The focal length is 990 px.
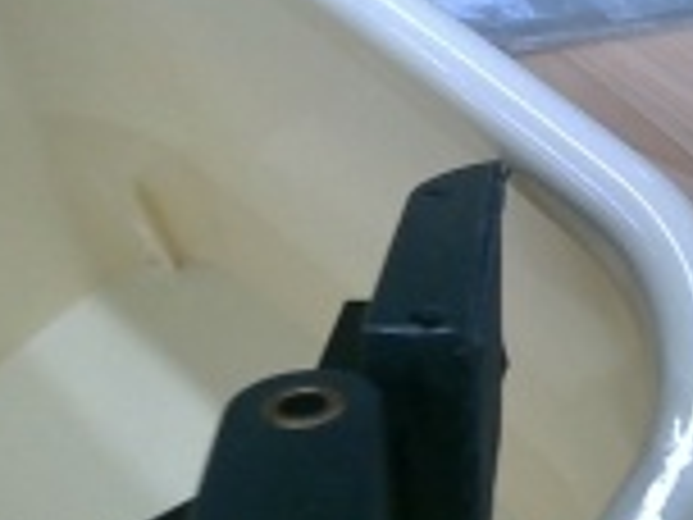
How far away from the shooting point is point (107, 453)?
9.67 inches

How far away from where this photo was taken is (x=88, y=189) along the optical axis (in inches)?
9.68

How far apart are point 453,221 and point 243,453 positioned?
0.103 ft

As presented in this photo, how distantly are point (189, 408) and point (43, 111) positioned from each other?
7.5 centimetres

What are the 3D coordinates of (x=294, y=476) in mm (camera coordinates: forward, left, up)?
(64, 3, -13)

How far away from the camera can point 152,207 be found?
24.9 cm

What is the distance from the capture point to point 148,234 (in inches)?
10.11

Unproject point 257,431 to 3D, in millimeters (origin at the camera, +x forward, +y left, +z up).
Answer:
(68, 5, -11)

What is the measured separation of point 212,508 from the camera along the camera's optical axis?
62 millimetres

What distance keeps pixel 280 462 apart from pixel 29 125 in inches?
7.07

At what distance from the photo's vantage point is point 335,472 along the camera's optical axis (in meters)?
0.064

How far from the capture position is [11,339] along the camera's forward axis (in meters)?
0.258

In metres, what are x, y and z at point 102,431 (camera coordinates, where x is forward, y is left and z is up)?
(0.248, 0.054, -0.039)

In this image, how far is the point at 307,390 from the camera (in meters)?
0.072

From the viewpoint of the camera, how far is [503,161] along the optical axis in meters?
0.104
